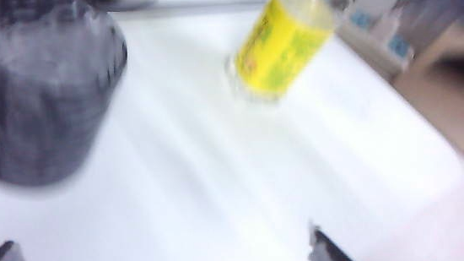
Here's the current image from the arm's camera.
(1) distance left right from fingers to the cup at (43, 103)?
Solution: 68mm left
